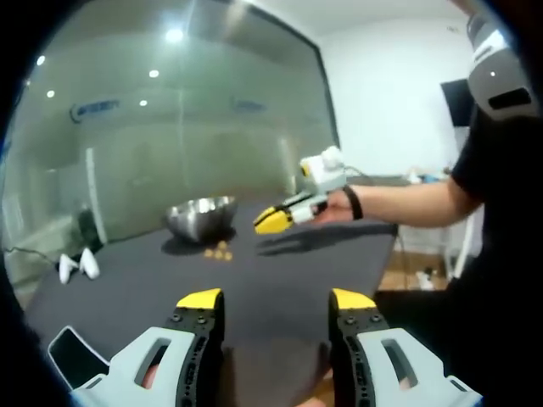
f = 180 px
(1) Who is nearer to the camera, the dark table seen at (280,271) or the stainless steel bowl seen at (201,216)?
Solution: The dark table
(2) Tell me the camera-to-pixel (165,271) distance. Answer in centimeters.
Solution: Approx. 27.2 cm
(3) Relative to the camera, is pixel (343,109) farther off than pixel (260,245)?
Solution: Yes
